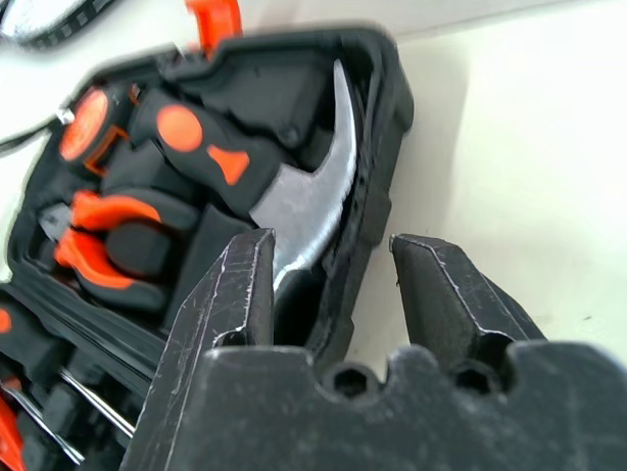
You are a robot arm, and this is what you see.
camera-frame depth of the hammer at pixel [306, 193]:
13.9 centimeters
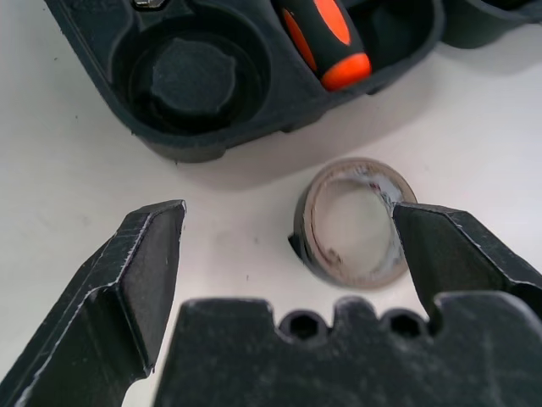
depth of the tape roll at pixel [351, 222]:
13.6 centimeters
